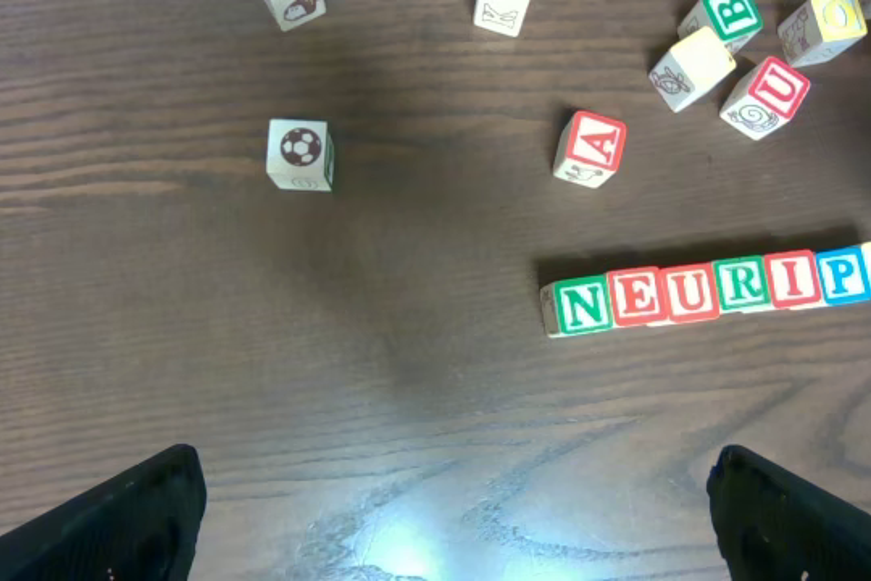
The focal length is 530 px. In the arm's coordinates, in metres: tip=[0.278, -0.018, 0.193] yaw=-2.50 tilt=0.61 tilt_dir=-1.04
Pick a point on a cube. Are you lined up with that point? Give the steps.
Cube: pixel (697, 63)
Going straight down, the gripper lands at: (421, 405)
Error right in the picture ≈ 0.151 m
Error up in the picture ≈ 0.193 m
Picture right, in the arm's axes = (cos(yaw), sin(yaw)) = (cos(-2.50), sin(-2.50)) = (-0.801, -0.598)
Picture up, in the arm's axes = (-sin(yaw), cos(yaw)) = (0.598, -0.801)
Move = error right · picture right + error up · picture up = 0.151 · (-0.801, -0.598) + 0.193 · (0.598, -0.801) = (-0.006, -0.245) m
New position = tip + move = (0.278, -0.018) + (-0.006, -0.245) = (0.272, -0.263) m
Distance to move = √((-0.006)² + (-0.245)²) = 0.245 m
Lined up (within 0.02 m)? 0.245 ≥ 0.02, so no
